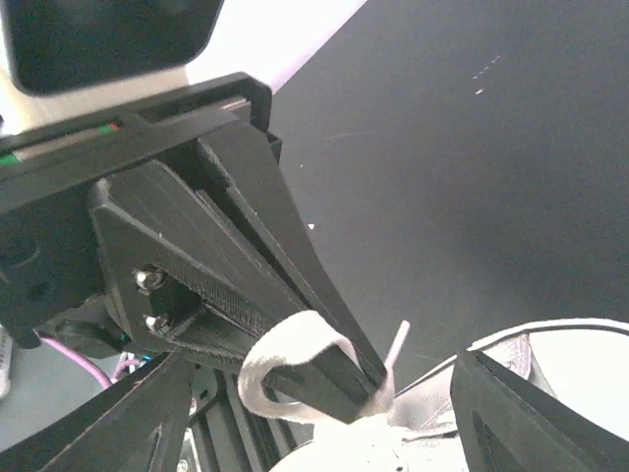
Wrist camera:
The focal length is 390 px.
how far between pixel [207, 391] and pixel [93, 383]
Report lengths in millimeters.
That's roughly 222 mm.
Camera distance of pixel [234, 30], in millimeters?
Roughly 520 mm from the viewpoint.
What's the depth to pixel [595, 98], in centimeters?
About 28.6 cm.
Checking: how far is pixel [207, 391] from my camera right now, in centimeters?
About 35.1 cm.
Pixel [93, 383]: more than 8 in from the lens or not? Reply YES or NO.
YES
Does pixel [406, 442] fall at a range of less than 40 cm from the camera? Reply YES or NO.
YES
